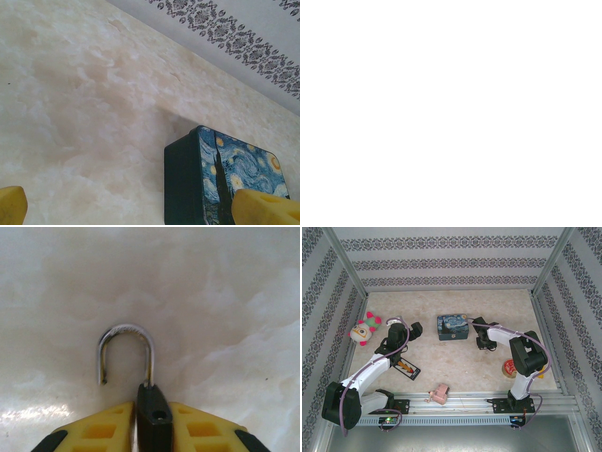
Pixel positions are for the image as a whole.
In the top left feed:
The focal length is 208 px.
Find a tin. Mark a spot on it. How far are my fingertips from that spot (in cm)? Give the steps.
Where the fingertips would meet: pixel (129, 198), depth ≈ 9.4 cm
Tin: pixel (226, 173), depth ≈ 25.9 cm
Ahead = object depth - fingertip depth = 25.9 - 9.4 = 16.5 cm
Right of the fingertips ≈ 12.3 cm
Down from the fingertips ≈ 3.0 cm
Total distance = √(ahead² + right² + down²) = √(16.5² + 12.3² + 3.0²) = 20.8 cm
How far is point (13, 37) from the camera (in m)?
0.288
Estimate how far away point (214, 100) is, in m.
0.460
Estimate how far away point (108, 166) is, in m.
0.271
